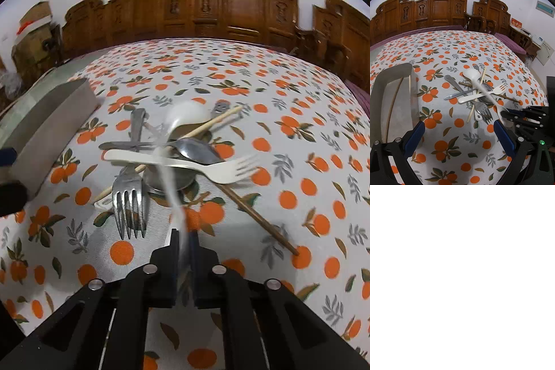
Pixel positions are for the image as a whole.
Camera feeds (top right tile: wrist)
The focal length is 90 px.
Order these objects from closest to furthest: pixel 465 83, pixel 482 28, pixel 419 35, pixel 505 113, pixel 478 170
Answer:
pixel 478 170 < pixel 505 113 < pixel 465 83 < pixel 419 35 < pixel 482 28

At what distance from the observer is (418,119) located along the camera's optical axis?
6.55 inches

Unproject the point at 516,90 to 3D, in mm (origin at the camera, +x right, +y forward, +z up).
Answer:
(193, 270, 8)

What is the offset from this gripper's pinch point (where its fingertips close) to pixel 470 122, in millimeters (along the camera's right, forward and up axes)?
(24, 60, -26)

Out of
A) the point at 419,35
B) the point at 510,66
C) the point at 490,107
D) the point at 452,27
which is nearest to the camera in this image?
the point at 490,107

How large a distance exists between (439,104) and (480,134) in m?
0.12

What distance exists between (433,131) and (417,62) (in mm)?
239

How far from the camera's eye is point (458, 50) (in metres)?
0.34

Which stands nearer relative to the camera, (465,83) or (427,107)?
(427,107)

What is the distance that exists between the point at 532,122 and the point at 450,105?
0.602ft

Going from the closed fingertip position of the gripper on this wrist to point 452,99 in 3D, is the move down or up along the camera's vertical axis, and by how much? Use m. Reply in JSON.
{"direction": "up", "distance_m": 0.024}

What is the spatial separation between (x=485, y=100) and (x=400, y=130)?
0.724 ft

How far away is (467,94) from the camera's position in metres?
0.23

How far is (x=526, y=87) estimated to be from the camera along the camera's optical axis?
296mm

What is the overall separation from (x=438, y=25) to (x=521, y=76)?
1.14 meters

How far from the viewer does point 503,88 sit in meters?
0.26

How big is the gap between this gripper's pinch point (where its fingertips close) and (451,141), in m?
0.07

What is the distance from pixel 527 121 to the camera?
0.13 m

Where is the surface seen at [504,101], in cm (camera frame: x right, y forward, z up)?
(12.2, 23.5, -2.6)

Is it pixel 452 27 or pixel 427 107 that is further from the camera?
pixel 452 27

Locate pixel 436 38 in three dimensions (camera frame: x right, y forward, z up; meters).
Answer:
(-0.138, 0.398, 0.293)

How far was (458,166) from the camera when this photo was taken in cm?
12.9

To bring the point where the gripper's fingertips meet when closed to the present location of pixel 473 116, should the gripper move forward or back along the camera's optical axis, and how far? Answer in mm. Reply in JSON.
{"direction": "forward", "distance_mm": 68}

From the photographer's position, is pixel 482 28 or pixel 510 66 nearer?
pixel 510 66

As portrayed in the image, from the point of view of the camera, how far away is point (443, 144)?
0.15 meters

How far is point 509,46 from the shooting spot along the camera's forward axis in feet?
2.58

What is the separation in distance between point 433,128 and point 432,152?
53 mm
